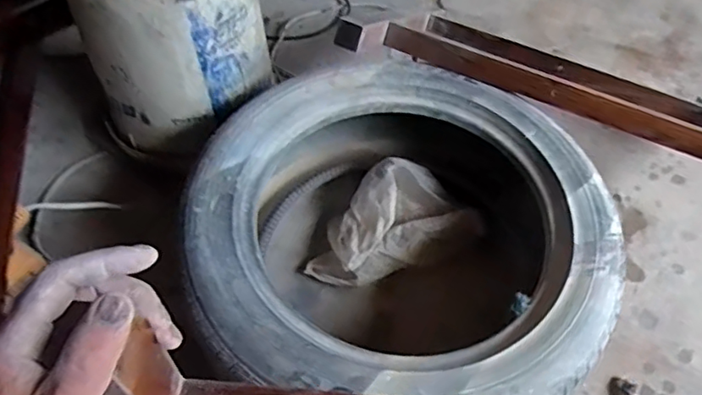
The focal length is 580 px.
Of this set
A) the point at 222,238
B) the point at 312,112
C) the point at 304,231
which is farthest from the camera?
the point at 304,231

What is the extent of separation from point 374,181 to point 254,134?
0.216 meters

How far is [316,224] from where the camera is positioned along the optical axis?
3.217 ft

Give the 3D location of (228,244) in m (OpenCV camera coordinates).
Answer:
(-0.151, 0.059, 0.726)

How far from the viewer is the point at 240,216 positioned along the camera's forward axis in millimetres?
766

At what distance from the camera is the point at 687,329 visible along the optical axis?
0.893 meters

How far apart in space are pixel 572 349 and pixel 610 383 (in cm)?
23.0

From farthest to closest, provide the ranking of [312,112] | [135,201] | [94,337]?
[135,201], [312,112], [94,337]

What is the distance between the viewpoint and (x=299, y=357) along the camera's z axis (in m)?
0.648

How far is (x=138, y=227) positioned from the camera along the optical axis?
45.06 inches

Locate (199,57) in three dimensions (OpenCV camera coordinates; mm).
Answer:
(-217, -202, 846)

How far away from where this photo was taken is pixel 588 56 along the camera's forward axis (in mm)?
1206

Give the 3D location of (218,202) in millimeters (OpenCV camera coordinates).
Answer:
(-170, 7, 760)

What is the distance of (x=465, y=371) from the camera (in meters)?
0.644

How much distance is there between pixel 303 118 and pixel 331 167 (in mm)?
172

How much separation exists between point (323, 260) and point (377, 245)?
96 mm

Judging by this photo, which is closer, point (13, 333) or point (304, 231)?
point (13, 333)

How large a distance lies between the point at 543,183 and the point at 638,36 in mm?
688

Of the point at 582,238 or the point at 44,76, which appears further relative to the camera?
the point at 44,76

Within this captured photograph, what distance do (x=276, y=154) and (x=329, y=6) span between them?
58.8cm

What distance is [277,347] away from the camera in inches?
25.61

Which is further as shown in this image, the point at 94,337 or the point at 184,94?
the point at 184,94

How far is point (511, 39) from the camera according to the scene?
1209 mm
